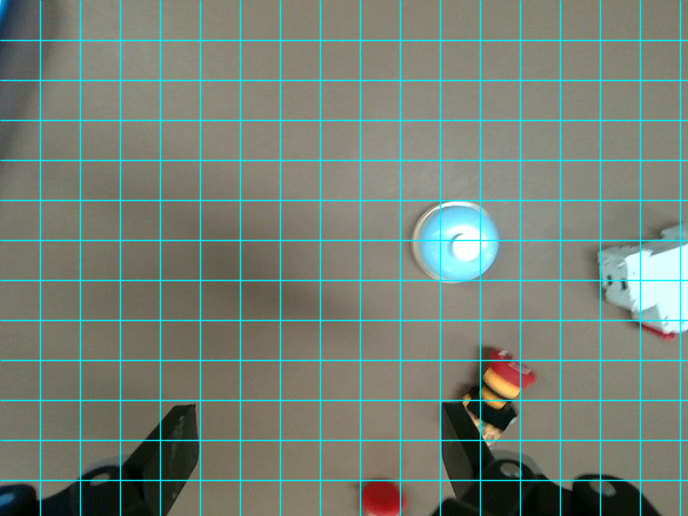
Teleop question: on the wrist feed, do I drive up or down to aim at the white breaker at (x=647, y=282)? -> up
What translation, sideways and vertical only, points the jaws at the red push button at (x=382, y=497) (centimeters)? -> right by 4.2 centimeters and down by 15.6 centimeters
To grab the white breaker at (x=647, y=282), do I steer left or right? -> right
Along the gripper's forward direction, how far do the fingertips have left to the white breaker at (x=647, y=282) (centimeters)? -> 13.7 centimeters
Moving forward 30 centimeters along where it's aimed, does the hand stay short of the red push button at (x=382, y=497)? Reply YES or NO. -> NO
